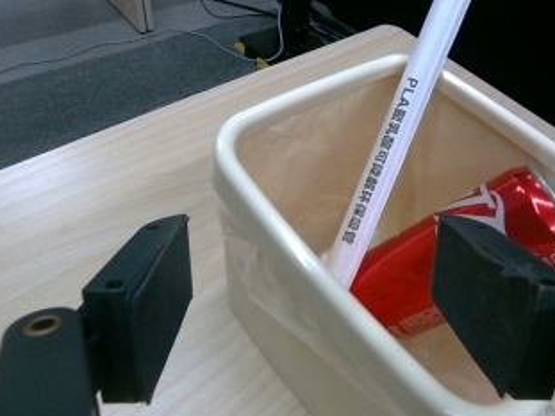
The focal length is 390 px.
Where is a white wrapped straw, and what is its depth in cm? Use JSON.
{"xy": [395, 145], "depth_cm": 21.6}
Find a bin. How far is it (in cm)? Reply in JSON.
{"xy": [298, 295], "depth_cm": 14.3}
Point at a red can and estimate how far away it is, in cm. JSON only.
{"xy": [407, 268], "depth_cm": 21.2}
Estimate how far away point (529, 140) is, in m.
0.204
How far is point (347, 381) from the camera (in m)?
0.166
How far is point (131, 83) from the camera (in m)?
1.385
